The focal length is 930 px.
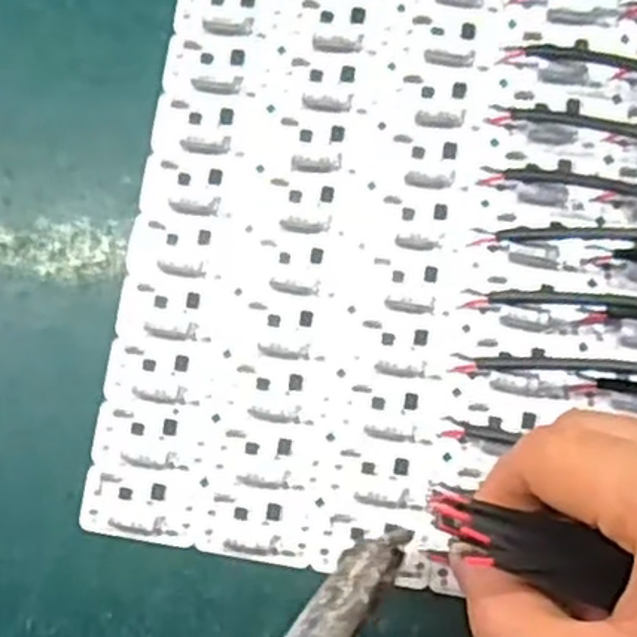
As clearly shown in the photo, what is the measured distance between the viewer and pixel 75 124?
0.302 meters

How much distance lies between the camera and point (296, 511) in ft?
0.904

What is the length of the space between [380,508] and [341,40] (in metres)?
0.147

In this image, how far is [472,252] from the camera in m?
0.297

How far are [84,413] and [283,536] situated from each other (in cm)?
7.1

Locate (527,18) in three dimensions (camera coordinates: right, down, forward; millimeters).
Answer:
(64, -92, 315)

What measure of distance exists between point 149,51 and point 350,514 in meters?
0.159

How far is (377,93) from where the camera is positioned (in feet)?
1.008

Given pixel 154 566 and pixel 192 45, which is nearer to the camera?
pixel 154 566

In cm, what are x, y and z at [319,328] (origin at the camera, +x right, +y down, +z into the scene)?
(0.0, 0.4, 28.9)

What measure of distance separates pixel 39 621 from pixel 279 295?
12.3cm

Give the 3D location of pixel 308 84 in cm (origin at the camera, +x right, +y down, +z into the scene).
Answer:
(-0.4, -7.2, 30.6)

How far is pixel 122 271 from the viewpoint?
0.952 feet

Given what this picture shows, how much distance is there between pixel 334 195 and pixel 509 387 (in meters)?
0.080

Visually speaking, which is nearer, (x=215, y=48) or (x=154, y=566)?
(x=154, y=566)

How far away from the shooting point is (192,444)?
0.278 meters

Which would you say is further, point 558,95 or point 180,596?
point 558,95

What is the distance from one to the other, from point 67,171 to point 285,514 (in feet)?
0.419

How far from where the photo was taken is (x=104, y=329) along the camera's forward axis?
11.20 inches

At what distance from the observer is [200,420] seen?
0.281 m

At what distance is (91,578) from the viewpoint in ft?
0.881
